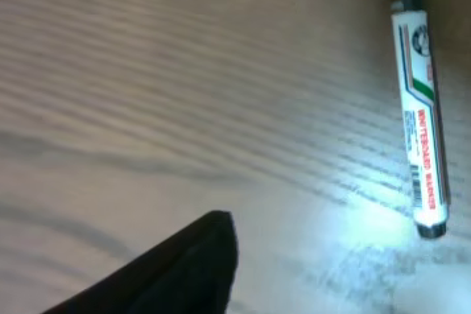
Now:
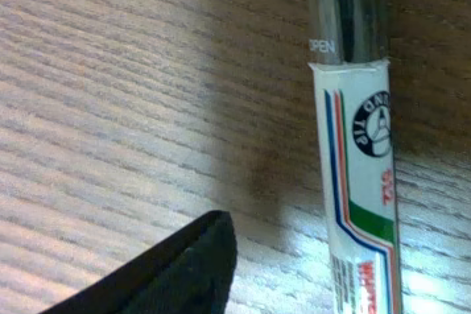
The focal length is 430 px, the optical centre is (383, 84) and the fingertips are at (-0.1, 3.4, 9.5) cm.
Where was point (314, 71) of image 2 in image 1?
[393, 17]
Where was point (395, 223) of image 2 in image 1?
[435, 93]
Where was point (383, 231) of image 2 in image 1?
[430, 94]
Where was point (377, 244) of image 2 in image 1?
[427, 101]
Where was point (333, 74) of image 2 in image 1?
[402, 15]
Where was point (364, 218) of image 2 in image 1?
[420, 87]
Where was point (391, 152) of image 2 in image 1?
[431, 55]
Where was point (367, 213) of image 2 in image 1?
[421, 84]
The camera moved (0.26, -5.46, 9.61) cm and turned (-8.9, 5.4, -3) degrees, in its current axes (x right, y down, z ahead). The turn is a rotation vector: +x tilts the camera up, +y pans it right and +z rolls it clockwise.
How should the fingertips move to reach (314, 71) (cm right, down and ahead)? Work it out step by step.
Match in image 1: (393, 17)
Lens distortion: small
With the camera's turn undone = (393, 17) rotated by (8.9, -5.4, 3) degrees = (357, -54)
Shift in y = -54 - 71 = -125 px
Pixels from centre = -54 - 84 = -138 px
Depth = (focal length × move down - pixels from centre × move ahead) / shift = (430 × (-5.46) - (-138) × 9.61) / (-125) = (-2347.8 - (-1326.18)) / (-125) = -1021.62 / (-125) = 8.2 cm
Right of the camera = (x - centre x) × depth / focal length = (314 - 383) × 8.2 / 430 = -1.3 cm
Down from the camera = (y - centre y) × depth / focal length = (71 - 84) × 8.2 / 430 = -0.2 cm
From the fingertips = (right, down, depth) - fingertips = (-1.3, -0.2, 8.2) - (-0.1, 3.4, 9.5) = (-1.2, -3.6, -1.3) cm
Between the fingers? no
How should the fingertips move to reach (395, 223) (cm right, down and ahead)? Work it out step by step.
Match in image 1: (435, 93)
Lens distortion: small
With the camera's turn undone = (435, 93) rotated by (8.9, -5.4, 3) degrees = (396, 28)
Shift in y = 28 - 223 = -195 px
Pixels from centre = 28 - 84 = -56 px
Depth = (focal length × move down - pixels from centre × move ahead) / shift = (430 × (-5.46) - (-56) × 9.61) / (-195) = (-2347.8 - (-538.16)) / (-195) = -1809.64 / (-195) = 9.3 cm
Right of the camera = (x - centre x) × depth / focal length = (395 - 383) × 9.3 / 430 = 0.3 cm
Down from the camera = (y - centre y) × depth / focal length = (223 - 84) × 9.3 / 430 = 3.0 cm
From the fingertips = (right, down, depth) - fingertips = (0.3, 3.0, 9.3) - (-0.1, 3.4, 9.5) = (0.4, -0.4, -0.2) cm
Between the fingers? yes
